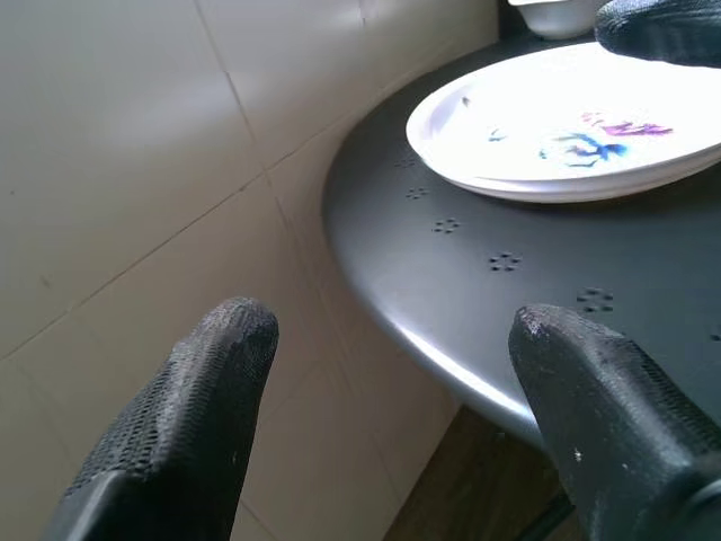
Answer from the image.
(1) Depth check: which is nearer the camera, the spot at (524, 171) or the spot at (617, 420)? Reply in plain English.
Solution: The spot at (617, 420), it seems.
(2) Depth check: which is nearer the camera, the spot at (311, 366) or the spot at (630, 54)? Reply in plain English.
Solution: The spot at (630, 54), it seems.
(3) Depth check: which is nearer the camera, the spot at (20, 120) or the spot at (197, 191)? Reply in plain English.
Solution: The spot at (20, 120), it seems.
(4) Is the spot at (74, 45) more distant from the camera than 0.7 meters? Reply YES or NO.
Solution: NO
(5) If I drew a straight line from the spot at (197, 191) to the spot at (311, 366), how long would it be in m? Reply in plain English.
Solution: roughly 0.257 meters
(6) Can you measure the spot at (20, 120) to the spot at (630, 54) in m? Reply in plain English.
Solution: It comes to 0.320 meters.
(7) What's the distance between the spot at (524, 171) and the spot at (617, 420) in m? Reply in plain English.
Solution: Approximately 0.276 meters.
